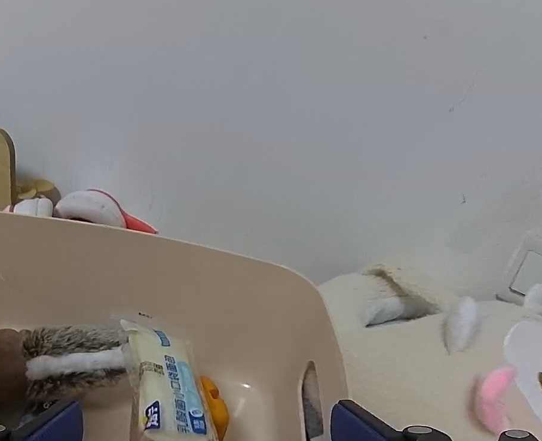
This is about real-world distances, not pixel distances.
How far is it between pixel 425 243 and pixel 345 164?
0.124 meters

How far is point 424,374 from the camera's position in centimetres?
25.9

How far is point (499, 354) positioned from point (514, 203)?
0.780 ft

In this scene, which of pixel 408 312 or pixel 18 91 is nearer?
pixel 408 312

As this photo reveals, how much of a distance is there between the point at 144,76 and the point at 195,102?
0.061m

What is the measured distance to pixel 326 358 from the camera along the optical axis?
27.1 centimetres

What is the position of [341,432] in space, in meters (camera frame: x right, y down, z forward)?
(0.023, 0.062, 0.122)

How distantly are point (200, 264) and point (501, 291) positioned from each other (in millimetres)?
362

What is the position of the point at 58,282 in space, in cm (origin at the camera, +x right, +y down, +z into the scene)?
(-17.0, 4.6, 32.9)

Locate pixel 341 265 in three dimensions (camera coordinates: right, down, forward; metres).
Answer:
(0.079, 0.048, 0.495)

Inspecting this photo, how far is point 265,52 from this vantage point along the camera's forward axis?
1.401 ft

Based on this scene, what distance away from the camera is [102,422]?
0.288 meters

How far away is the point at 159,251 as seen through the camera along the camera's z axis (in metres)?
0.327

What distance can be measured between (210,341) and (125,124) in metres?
0.262

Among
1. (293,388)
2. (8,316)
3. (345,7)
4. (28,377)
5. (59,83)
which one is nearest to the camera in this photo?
(28,377)

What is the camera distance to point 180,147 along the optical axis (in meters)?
0.472

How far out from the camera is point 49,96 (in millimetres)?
465

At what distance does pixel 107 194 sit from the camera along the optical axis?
19.67 inches

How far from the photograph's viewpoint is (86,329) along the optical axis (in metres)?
0.279

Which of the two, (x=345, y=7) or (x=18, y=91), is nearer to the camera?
(x=345, y=7)

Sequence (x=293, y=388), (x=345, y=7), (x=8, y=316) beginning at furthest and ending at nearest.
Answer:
(x=345, y=7) → (x=8, y=316) → (x=293, y=388)
